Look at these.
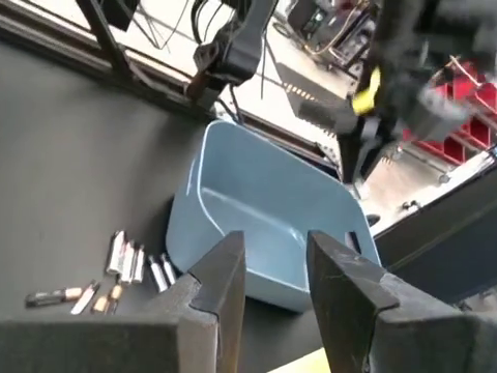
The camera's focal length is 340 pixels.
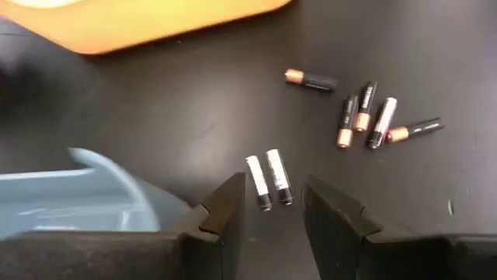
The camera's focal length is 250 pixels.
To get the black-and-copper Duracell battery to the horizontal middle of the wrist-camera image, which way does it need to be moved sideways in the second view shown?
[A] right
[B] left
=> B
